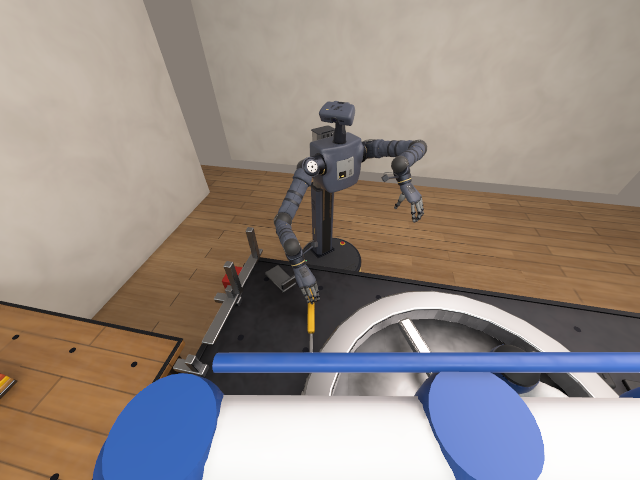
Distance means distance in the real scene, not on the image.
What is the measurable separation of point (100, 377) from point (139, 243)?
1752 mm

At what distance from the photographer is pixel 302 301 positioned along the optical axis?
117.3 cm

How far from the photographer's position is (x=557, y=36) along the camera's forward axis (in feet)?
8.064

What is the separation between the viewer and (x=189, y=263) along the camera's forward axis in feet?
8.098

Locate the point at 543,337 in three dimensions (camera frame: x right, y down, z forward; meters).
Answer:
(0.794, 0.346, 0.904)

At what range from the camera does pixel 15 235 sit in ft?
4.993

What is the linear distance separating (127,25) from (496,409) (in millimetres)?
3101

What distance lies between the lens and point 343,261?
2130mm

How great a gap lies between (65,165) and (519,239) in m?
3.993

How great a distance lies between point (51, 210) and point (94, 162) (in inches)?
17.90

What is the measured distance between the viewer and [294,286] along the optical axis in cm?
123.5

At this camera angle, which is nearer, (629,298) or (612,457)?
(612,457)

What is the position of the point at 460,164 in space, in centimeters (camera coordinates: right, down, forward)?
(190.2, -102.2, 344.7)

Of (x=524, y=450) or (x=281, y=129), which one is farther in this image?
(x=281, y=129)

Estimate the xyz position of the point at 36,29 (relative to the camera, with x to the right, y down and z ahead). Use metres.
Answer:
(-1.663, -1.235, 1.494)

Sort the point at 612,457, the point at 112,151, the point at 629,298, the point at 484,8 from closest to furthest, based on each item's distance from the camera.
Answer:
the point at 612,457
the point at 112,151
the point at 629,298
the point at 484,8

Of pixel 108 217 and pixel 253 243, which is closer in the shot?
pixel 253 243

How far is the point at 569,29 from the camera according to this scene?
7.911ft

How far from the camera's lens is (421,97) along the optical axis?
301.5cm

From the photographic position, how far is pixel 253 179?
11.913 feet

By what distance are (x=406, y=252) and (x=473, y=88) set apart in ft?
6.684

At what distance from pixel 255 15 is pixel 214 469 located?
375.5 cm

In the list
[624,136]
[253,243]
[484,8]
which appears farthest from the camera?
[624,136]
